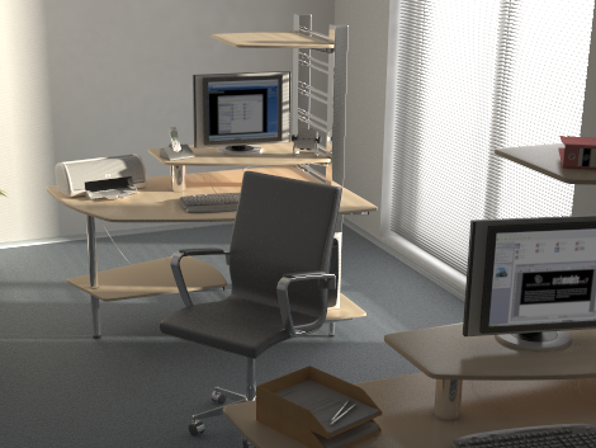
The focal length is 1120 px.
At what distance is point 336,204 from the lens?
4.77 metres

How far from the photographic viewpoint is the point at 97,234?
7491 millimetres

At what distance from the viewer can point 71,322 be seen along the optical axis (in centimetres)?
605

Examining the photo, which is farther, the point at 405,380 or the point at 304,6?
the point at 304,6

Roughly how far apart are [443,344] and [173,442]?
65.3 inches

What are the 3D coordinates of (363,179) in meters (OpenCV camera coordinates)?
(0.44, -0.29, 7.58)

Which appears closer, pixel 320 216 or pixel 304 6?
pixel 320 216

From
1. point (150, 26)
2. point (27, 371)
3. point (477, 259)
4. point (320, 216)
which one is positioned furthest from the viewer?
point (150, 26)

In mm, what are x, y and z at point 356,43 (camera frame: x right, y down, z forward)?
(386, -1170, 7477)

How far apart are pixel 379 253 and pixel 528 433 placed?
4021 mm

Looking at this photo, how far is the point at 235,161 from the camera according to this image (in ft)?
19.1

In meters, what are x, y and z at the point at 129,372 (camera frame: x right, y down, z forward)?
(-0.82, 0.72, 5.44)

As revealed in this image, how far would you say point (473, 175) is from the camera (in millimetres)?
6387

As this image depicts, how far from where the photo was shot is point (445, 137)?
665 cm

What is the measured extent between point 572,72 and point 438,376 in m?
2.59

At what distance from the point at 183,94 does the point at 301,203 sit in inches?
113

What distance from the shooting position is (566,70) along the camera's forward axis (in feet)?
18.1

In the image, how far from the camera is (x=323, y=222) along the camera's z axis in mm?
4765

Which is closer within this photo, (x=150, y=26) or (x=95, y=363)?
(x=95, y=363)

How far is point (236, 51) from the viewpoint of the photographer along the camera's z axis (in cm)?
755

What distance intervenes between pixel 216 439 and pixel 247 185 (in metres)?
1.12

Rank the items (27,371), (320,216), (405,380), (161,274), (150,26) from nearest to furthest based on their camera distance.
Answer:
(405,380) < (320,216) < (27,371) < (161,274) < (150,26)

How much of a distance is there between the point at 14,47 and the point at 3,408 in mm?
2741
